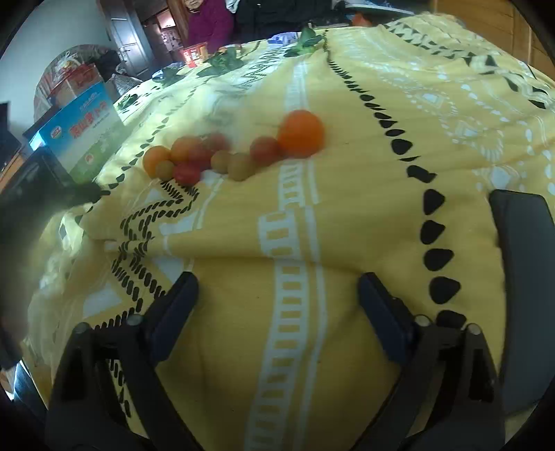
Depth estimate for the point at (399, 96), please.
A) 19.1 centimeters
B) 9.7 centimeters
C) 37.5 centimeters
A
From the camera, how far is the point at (238, 115)?
A) 23.3 centimeters
B) 54.2 centimeters
C) 15.3 centimeters
D) 35.6 centimeters
A
the point at (308, 196) or the point at (288, 316) nearer to camera
A) the point at (288, 316)
B) the point at (308, 196)
A
what is distance of the point at (288, 156) to the camera
A) 8.9 centimeters
B) 17.1 centimeters
C) 4.6 centimeters
D) 2.4 centimeters
B
distance camera the point at (454, 230)
A) 9.0 centimeters
B) 17.7 centimeters
A
Quick one: depth of the point at (223, 265)?
A) 25.8 centimeters
B) 5.5 centimeters
C) 11.9 centimeters
C
